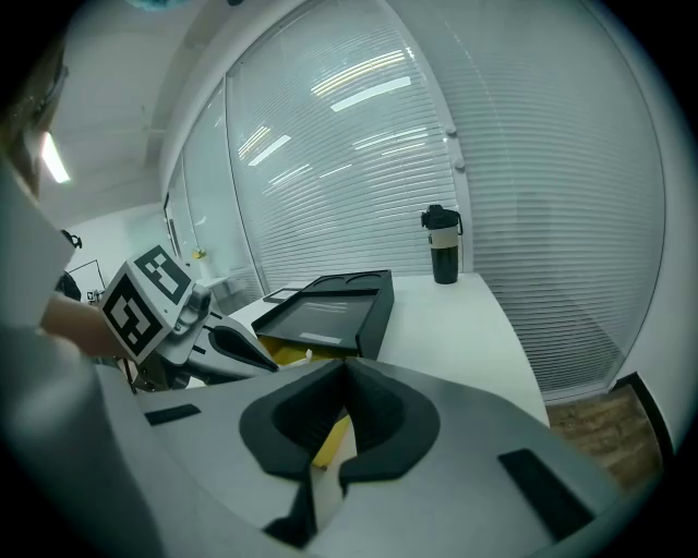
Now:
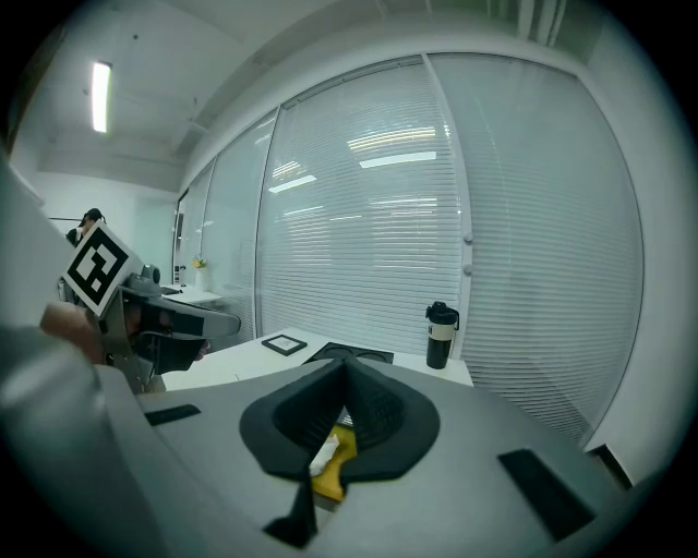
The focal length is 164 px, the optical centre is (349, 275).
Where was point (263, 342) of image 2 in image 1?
[265, 299]
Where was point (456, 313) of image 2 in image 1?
[456, 215]
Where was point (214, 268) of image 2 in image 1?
[213, 254]
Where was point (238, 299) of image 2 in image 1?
[242, 276]
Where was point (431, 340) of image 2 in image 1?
[434, 252]
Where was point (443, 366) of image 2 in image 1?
[454, 281]
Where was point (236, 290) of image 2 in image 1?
[239, 269]
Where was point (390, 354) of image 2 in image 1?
[387, 271]
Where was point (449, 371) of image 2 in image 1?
[463, 285]
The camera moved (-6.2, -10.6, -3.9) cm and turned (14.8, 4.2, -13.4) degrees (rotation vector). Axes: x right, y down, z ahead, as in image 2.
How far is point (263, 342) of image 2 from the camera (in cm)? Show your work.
Same point in image 1: (265, 299)
Lens distortion: too large to triangulate
Estimated depth ≈ 57.0 cm
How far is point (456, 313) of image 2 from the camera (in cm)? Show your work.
Same point in image 1: (456, 215)
Lens distortion: too large to triangulate
Estimated depth ≈ 43.6 cm
